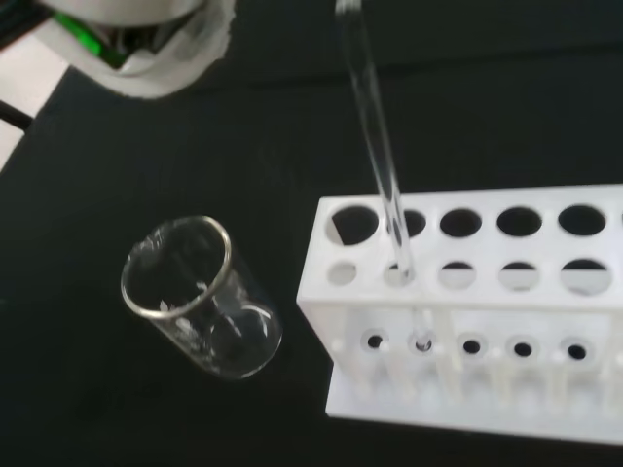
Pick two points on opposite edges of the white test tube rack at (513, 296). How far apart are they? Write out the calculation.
Physical size ≈ 13.0 cm
Edges: (459, 192), (459, 428)
Apparent size = 428 - 192 = 236 px
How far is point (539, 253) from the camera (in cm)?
28.5
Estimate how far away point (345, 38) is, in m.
0.184
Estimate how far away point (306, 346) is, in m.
0.392
